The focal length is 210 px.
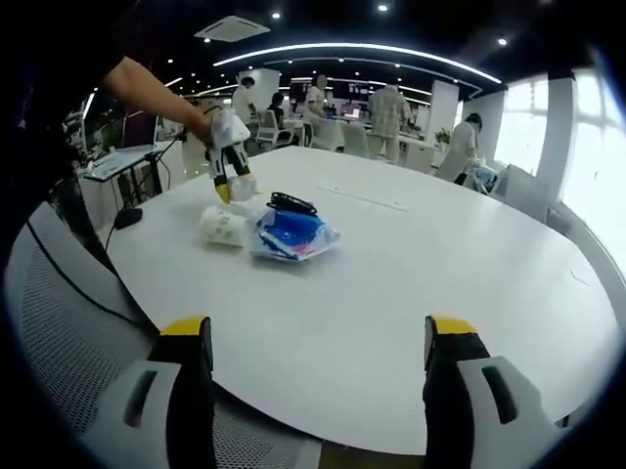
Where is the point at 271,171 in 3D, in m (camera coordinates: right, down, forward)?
(-0.176, -0.228, 0.763)

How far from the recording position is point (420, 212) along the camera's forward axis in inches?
22.05

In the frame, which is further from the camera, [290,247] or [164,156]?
[164,156]

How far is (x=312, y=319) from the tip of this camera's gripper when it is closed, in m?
0.142

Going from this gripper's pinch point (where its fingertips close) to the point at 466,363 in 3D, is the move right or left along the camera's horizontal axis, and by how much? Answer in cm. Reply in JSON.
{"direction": "right", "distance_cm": 5.1}

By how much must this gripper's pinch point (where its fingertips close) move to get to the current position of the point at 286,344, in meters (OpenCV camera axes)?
(-0.048, 0.081, 0.091)

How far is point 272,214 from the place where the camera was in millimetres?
408

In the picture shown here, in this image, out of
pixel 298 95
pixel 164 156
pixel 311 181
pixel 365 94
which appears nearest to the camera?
pixel 311 181

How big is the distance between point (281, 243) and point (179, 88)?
285.99 inches

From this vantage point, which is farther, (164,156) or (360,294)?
(164,156)

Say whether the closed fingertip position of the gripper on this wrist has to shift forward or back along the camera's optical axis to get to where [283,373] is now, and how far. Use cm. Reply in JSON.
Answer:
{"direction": "forward", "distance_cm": 5.8}

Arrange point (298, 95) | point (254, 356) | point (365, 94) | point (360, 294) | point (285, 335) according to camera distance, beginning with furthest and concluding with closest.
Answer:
point (298, 95)
point (365, 94)
point (360, 294)
point (285, 335)
point (254, 356)

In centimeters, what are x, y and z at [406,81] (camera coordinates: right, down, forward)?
(242.2, -404.8, 414.5)

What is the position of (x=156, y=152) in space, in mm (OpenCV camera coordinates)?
(-598, -290, 560)

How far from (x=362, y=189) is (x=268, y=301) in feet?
1.678

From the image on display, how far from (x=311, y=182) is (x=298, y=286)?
45.3cm

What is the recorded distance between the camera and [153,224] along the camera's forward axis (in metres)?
0.403

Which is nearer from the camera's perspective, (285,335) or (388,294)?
(285,335)

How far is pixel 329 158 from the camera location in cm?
100.2

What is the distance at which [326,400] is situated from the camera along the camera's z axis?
16.2 cm

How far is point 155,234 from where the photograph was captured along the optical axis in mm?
368

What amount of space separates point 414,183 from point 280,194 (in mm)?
621

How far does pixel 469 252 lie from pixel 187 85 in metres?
7.339

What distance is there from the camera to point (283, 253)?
0.333 metres

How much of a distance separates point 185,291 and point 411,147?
3.172 m

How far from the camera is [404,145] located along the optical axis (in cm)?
281.0

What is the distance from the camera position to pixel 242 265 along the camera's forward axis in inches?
12.95
